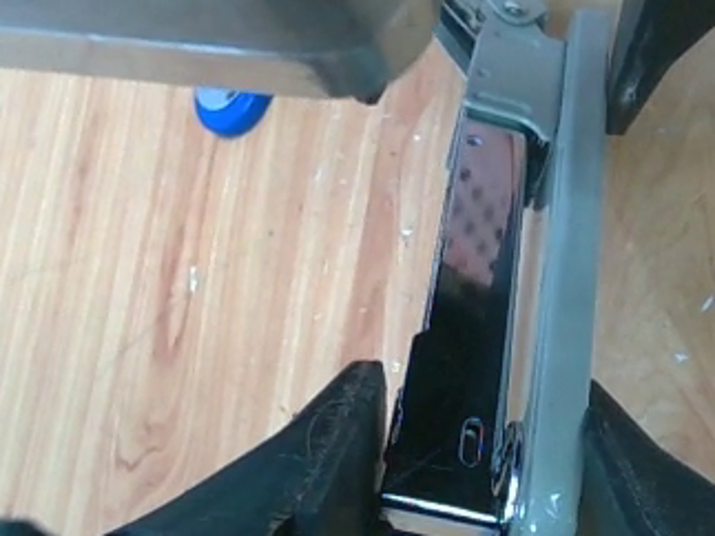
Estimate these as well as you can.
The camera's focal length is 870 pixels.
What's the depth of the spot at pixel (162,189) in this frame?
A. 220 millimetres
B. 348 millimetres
B
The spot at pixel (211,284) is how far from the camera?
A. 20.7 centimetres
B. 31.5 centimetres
B
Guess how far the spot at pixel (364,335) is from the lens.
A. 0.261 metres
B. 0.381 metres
A
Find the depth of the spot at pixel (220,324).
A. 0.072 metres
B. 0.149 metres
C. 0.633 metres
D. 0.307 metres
D
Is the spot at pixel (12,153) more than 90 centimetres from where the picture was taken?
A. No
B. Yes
A
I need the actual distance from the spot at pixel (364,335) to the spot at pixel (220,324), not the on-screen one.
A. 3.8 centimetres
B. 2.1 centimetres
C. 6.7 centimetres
C
